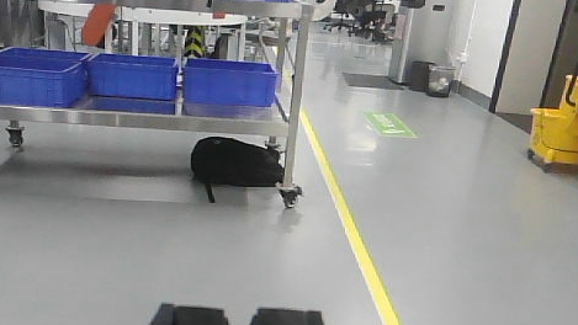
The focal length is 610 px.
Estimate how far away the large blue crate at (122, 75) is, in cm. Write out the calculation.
True size ≈ 38.3 cm
Edge pixels: (91, 74), (177, 79)
Apparent size = √((177 − 91)² + (79 − 74)²) = 86 px
Distance from the camera = focal length × true size / apparent size = 610 × 38.3 / 86 = 271.7 cm
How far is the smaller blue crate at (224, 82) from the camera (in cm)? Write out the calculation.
True size ≈ 42.7 cm
Edge pixels: (183, 80), (274, 85)
Apparent size = √((274 − 183)² + (85 − 80)²) = 91 px
Distance from the camera = focal length × true size / apparent size = 610 × 42.7 / 91 = 286.2 cm
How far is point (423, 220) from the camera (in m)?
2.643
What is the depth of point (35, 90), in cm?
240.5
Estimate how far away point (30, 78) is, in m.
2.389
